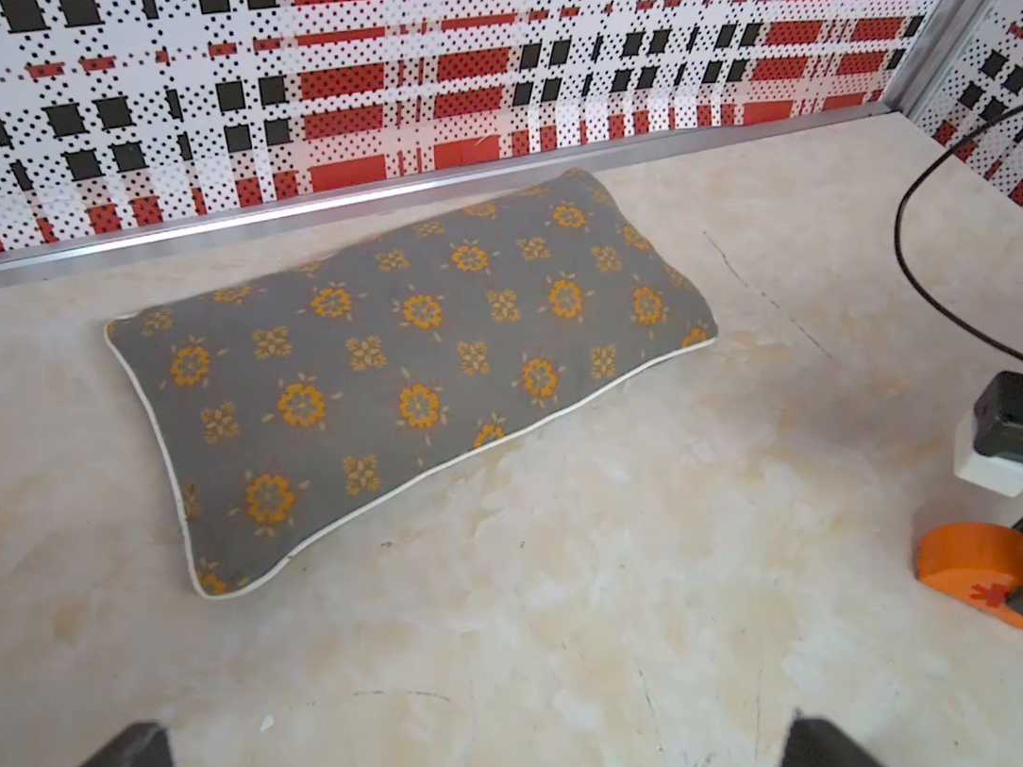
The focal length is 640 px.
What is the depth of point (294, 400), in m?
0.336
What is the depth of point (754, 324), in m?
0.497
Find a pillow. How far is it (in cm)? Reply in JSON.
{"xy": [328, 379], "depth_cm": 34.3}
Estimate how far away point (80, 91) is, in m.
0.420
